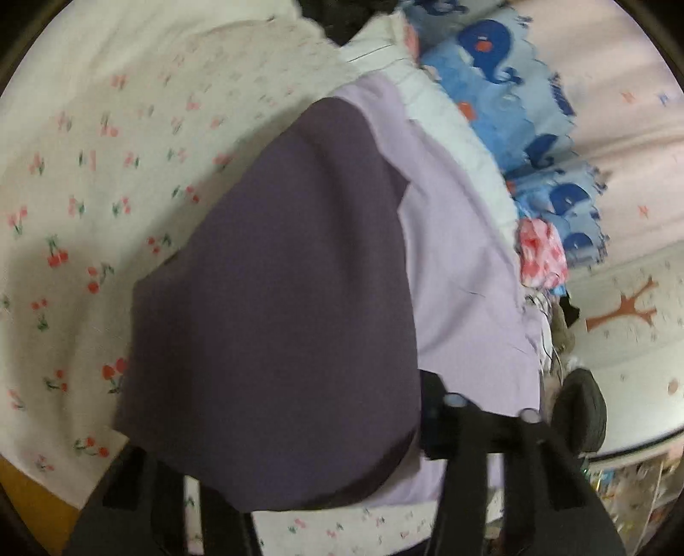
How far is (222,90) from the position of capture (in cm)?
16.0

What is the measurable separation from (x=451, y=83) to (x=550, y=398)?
109.0cm

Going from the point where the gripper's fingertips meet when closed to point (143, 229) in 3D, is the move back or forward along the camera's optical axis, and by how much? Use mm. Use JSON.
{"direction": "back", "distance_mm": 26}

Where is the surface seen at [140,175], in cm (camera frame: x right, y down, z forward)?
(-11.3, -6.2, 10.5)

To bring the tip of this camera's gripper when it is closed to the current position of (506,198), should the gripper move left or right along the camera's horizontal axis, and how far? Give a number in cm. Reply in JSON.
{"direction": "right", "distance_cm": 59.6}

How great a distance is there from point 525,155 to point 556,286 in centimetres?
59.7

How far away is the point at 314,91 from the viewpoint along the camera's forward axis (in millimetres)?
262

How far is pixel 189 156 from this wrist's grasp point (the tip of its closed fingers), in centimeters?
15.2

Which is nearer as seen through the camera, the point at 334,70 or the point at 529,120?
the point at 334,70

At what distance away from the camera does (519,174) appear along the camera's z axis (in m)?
0.912

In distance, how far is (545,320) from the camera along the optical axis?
86.6 cm

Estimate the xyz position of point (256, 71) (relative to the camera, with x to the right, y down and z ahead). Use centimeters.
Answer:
(-9.0, -22.5, 19.6)

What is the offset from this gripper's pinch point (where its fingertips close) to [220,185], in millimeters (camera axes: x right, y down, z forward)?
(-78, -99, 16)

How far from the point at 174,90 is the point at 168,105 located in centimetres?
1.9

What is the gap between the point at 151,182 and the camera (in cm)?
11.1

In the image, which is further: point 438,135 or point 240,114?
point 438,135

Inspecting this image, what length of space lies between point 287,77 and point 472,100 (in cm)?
85.2

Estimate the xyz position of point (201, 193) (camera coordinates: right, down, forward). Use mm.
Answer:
(-85, -56, 135)

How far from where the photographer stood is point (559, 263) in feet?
2.945

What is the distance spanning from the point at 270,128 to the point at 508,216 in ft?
2.895

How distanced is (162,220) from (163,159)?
4.3 centimetres

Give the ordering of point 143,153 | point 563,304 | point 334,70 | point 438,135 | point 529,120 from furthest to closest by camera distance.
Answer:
point 563,304 → point 529,120 → point 438,135 → point 334,70 → point 143,153

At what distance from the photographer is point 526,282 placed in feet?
2.623

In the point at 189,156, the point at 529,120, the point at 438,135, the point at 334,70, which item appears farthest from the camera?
the point at 529,120

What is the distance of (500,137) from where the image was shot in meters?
0.803

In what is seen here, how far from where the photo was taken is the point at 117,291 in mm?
91

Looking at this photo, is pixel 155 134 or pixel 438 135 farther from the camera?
pixel 438 135
